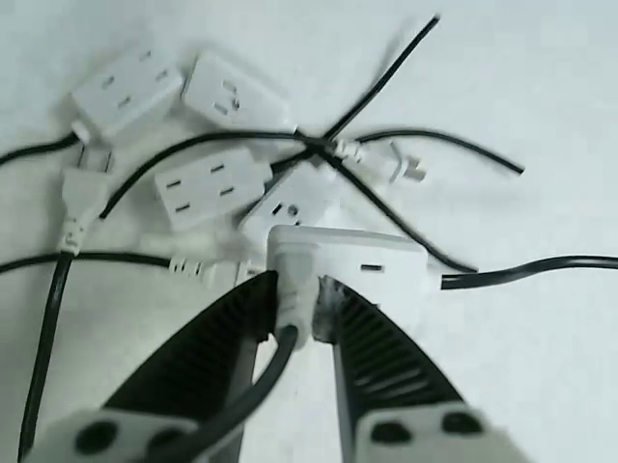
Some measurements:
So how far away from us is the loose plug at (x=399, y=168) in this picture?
250 mm.
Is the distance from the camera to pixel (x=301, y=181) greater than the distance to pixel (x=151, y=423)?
Yes.
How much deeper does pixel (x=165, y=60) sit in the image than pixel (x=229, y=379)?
140 mm.
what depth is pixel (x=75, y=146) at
231 mm.
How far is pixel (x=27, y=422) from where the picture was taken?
187 mm.
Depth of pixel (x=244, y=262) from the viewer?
232 mm.
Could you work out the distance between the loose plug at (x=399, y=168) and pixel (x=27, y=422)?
218 mm.
